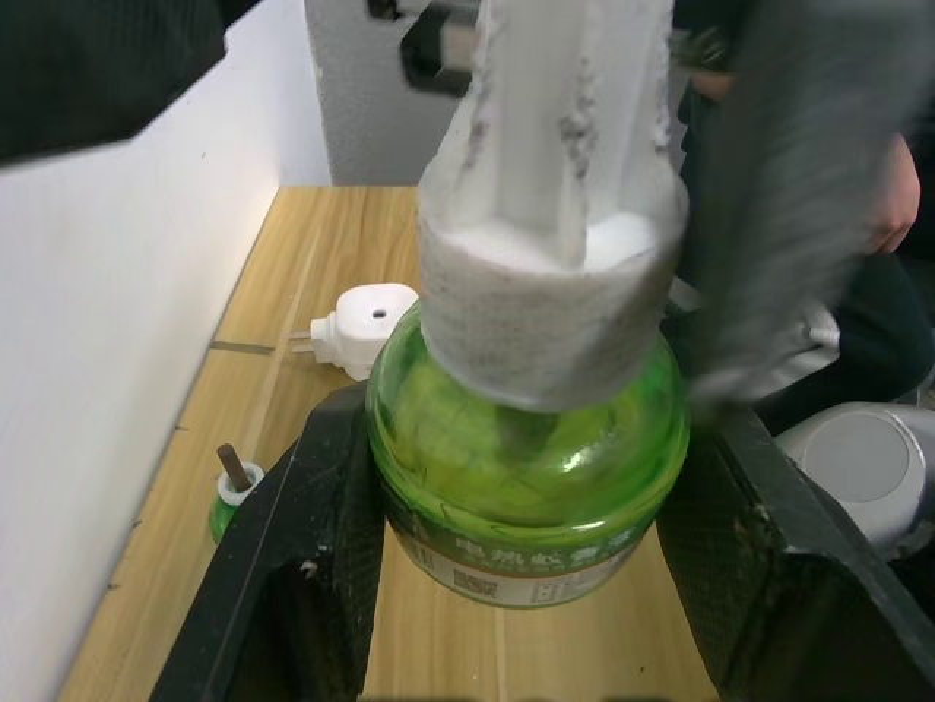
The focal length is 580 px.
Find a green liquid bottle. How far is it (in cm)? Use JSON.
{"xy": [525, 454], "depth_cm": 6.0}
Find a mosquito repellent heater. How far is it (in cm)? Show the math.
Position in the image: (363, 329)
Edge pixels: (330, 363), (381, 284)
Span in the image = √((381 − 330)² + (363 − 284)²) = 94 px
True span ≈ 6.2 cm
Distance = focal length × true span / span in the image = 580 × 6.2 / 94 = 38.3 cm
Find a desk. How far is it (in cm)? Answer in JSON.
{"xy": [314, 236], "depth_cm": 50.9}
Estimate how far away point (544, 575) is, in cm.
6.6
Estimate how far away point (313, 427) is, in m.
0.072
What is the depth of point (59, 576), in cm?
27.0
